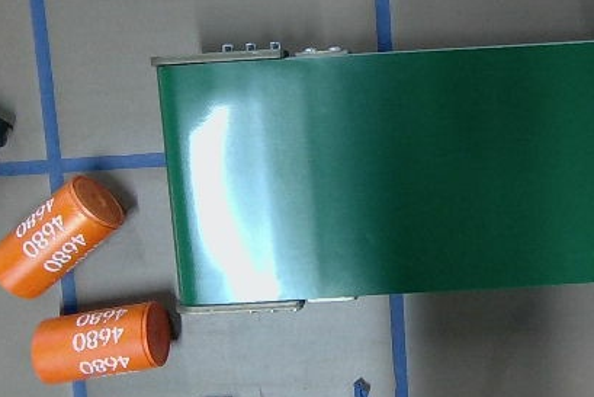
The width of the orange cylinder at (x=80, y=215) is 4.3 cm.
